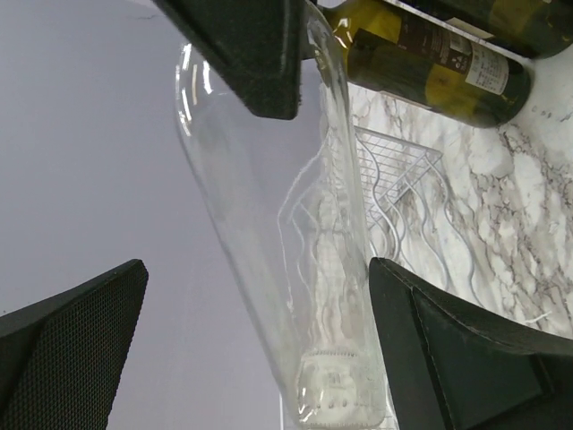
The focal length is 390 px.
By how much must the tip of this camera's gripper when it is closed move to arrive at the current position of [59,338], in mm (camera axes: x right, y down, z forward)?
(-40, 8, -62)

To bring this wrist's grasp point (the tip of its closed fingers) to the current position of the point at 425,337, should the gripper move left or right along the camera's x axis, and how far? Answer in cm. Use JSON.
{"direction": "right", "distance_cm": 4.7}

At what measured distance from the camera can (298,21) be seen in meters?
0.09

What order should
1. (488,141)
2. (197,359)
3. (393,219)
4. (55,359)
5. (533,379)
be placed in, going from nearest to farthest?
1. (533,379)
2. (55,359)
3. (488,141)
4. (393,219)
5. (197,359)

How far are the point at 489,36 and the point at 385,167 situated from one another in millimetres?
262

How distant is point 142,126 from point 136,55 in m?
0.16

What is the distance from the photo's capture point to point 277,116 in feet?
0.34

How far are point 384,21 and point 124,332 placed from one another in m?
0.32

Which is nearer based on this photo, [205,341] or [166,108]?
[205,341]

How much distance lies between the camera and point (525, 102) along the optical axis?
39.2cm

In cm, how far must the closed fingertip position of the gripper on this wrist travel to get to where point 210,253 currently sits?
56.2

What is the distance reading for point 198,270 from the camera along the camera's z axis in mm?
676

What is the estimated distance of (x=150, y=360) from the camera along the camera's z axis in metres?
0.60

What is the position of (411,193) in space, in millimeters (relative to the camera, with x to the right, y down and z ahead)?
(169, -30, 532)

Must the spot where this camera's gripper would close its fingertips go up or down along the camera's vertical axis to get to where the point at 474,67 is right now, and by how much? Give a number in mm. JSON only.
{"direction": "up", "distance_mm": 155}

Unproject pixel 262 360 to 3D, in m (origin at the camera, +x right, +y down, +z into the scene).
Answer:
(-0.042, 0.255, 0.674)

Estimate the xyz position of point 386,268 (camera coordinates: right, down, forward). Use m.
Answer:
(0.034, 0.018, 0.133)

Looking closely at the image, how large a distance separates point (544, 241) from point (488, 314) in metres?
0.31

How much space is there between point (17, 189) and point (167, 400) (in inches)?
16.23

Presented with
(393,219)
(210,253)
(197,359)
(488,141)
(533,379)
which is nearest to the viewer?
(533,379)

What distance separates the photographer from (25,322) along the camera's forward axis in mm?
83

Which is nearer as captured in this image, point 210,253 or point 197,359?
point 197,359

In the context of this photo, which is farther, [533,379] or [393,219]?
[393,219]

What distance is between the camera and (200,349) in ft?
2.09

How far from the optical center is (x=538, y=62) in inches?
15.28

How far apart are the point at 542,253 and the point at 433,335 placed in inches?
12.44

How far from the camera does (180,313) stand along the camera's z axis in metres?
0.64
